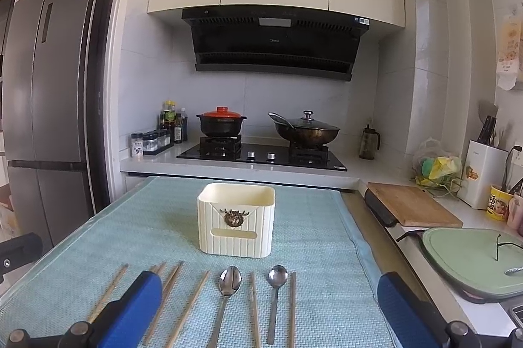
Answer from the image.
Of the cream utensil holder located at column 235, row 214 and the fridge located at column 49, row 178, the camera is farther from the fridge.
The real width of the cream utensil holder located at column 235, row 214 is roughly 155 mm.
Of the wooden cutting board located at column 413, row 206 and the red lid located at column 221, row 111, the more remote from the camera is the red lid.
